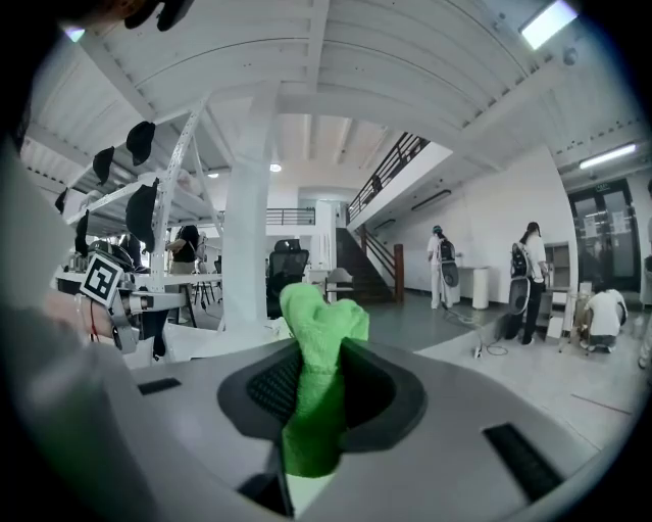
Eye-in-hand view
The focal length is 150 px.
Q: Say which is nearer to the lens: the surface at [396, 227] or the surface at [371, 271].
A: the surface at [371, 271]
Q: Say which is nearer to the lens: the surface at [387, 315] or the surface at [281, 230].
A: the surface at [387, 315]
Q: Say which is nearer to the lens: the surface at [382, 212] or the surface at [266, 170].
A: the surface at [266, 170]
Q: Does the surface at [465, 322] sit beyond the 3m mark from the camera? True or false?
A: false
